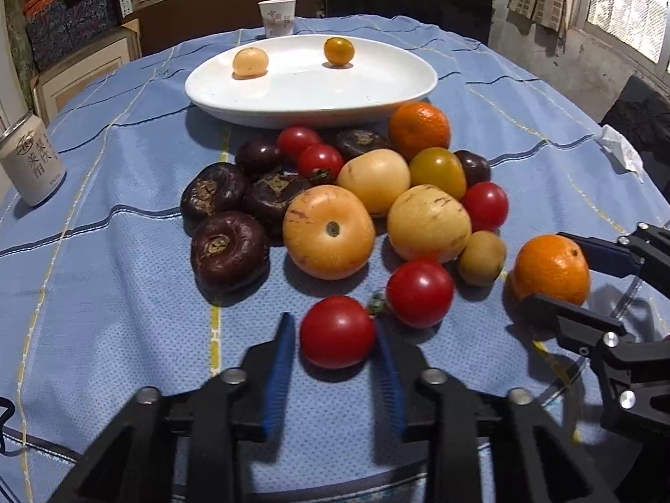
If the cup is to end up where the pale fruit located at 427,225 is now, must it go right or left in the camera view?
Right
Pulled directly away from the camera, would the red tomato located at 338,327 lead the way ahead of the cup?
No
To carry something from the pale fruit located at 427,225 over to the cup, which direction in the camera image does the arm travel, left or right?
Left
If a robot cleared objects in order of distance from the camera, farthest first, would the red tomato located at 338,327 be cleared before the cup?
No
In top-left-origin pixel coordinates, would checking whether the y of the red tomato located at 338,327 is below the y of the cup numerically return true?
No
